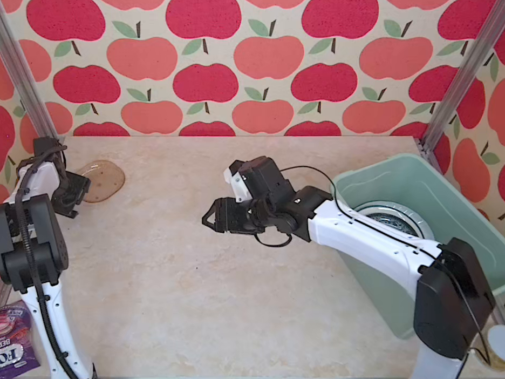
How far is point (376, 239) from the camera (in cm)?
54.0
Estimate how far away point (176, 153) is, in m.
1.22
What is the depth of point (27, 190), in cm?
64.6
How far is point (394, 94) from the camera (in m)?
1.15
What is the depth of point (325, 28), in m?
1.01
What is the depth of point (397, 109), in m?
1.18
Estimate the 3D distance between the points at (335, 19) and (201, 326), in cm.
80.4
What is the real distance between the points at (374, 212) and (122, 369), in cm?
67.6
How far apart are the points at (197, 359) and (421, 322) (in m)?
0.48
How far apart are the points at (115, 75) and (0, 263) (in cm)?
65.3
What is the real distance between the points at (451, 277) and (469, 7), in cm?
74.2
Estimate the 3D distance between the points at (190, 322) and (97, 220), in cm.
38.1
